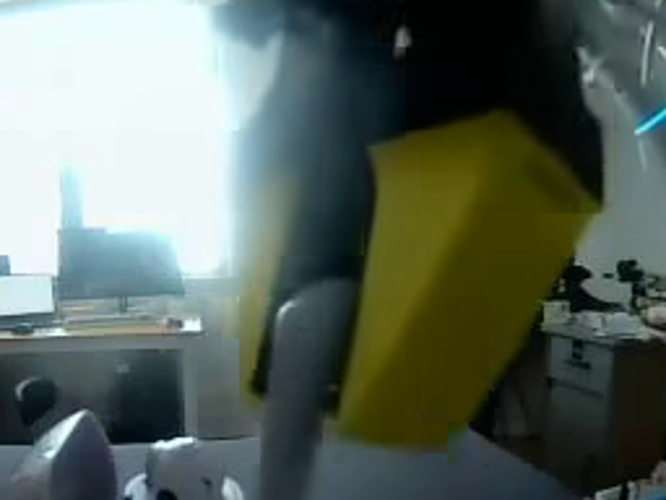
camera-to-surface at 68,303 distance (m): 2.30
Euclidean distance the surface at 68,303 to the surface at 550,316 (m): 2.07
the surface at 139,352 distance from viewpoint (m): 2.07
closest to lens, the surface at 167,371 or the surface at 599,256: surface at 167,371
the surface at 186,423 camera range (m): 2.04
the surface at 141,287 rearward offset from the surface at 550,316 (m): 0.35
